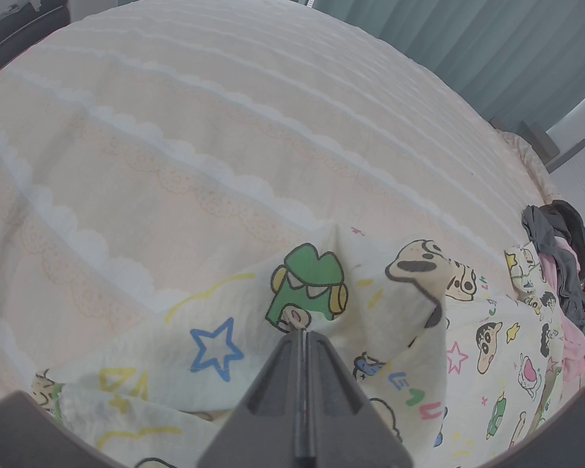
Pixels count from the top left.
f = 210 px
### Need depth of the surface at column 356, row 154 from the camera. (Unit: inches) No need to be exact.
7

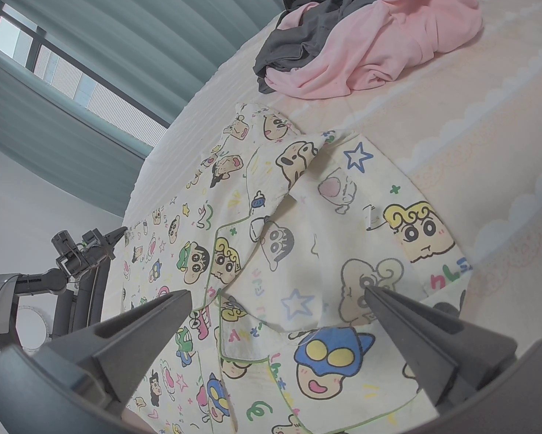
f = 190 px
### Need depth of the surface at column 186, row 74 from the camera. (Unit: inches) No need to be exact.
43

